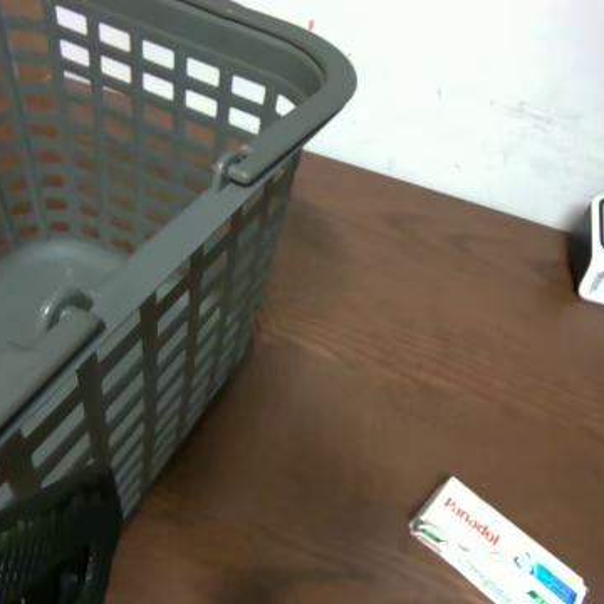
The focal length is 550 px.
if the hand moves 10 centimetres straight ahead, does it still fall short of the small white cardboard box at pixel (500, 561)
Yes.
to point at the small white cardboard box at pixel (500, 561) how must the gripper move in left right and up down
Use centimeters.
9.3 centimetres to the right, then 27.1 centimetres down.
